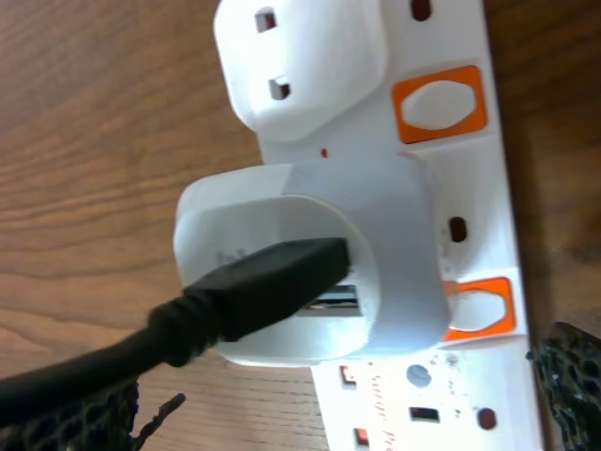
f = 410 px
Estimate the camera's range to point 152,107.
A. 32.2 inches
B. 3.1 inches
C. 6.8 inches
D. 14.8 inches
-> C
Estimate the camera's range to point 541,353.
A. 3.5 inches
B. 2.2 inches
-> A
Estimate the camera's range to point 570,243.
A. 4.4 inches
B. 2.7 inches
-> A
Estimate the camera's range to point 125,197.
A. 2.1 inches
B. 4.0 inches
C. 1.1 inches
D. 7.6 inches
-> D
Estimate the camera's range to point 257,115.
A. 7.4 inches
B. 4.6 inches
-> B
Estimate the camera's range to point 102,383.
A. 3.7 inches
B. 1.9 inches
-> B
